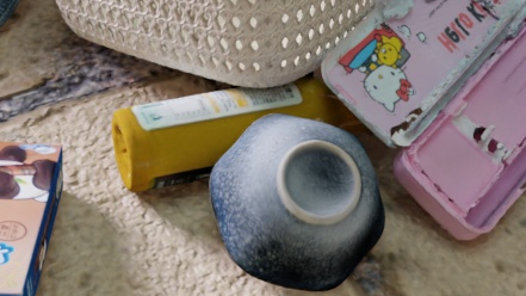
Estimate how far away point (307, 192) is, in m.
0.615
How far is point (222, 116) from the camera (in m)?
0.677
